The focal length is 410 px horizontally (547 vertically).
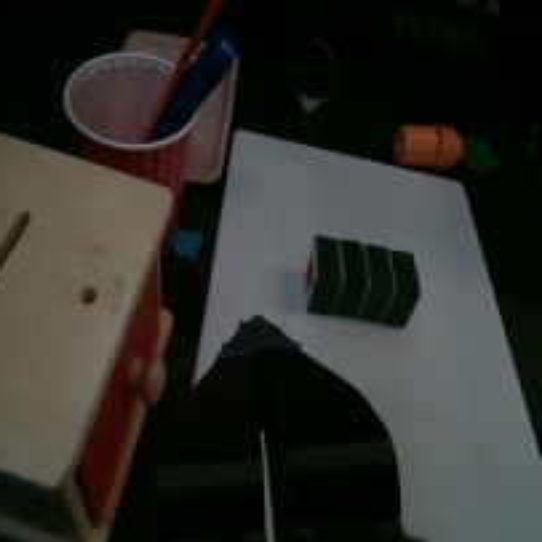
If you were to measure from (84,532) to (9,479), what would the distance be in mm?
79

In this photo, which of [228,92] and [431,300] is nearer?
[431,300]

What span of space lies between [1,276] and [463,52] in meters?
0.72

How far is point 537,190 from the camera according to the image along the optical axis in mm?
533

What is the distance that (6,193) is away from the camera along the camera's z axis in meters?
0.24

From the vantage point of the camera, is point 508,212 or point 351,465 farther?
point 508,212

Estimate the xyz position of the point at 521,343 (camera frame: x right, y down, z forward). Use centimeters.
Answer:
(23.5, 5.1, 39.9)

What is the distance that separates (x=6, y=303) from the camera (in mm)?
201

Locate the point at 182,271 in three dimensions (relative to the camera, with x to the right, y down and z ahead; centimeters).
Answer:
(-8.1, 0.0, 37.3)

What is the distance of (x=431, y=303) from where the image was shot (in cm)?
40.4

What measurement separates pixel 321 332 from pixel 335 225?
0.11m

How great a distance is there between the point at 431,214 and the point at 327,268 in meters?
0.18

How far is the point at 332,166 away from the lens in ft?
1.59

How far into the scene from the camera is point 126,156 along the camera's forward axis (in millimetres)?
287

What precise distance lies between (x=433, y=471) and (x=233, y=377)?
0.27 meters

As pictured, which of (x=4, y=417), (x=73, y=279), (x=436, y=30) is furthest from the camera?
(x=436, y=30)

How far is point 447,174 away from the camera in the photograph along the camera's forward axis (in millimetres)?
519

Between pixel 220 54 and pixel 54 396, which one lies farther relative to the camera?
pixel 220 54

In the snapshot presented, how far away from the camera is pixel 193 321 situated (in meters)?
0.35

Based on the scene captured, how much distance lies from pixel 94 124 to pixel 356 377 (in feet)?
0.89

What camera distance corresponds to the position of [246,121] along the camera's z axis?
0.51 meters

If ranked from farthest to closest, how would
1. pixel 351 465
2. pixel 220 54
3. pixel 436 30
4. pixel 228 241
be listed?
pixel 436 30 > pixel 228 241 > pixel 220 54 > pixel 351 465

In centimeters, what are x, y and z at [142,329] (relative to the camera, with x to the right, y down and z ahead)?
(-8.4, 2.9, 26.5)
